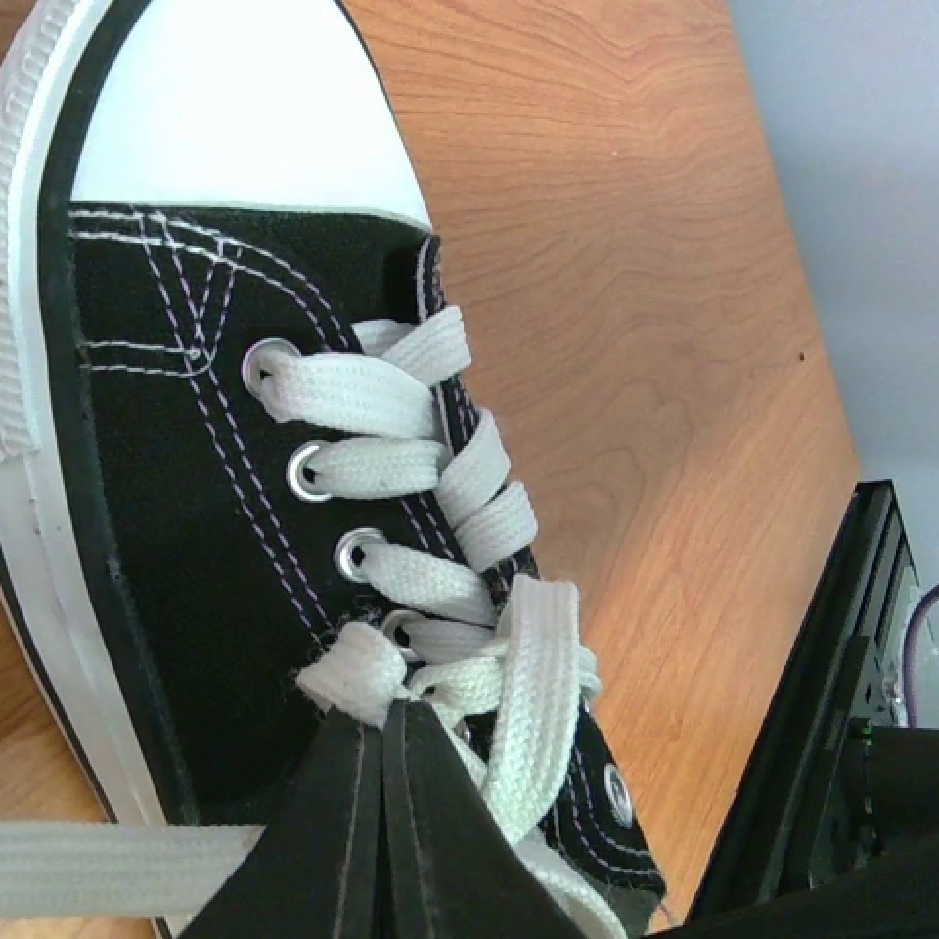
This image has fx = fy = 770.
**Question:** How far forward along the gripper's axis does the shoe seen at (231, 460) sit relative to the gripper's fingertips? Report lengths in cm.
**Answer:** 3.1 cm

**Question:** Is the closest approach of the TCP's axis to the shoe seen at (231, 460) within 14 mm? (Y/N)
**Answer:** N

